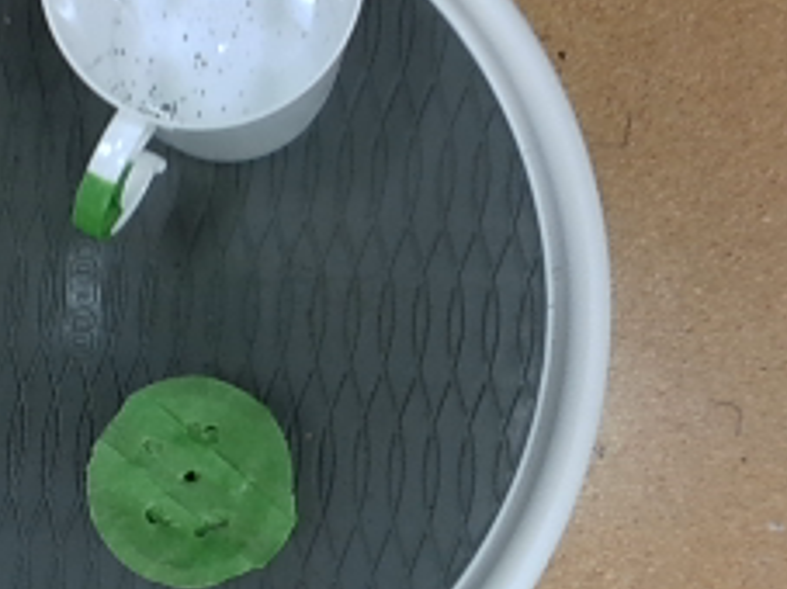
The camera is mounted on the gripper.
In the real world, how wide is the green pod?
Answer: Just about 52 millimeters.
What's the length of the vector from the green pod located at column 195, row 486 to the cup located at column 209, row 1?
Answer: Straight line: 136 millimeters.
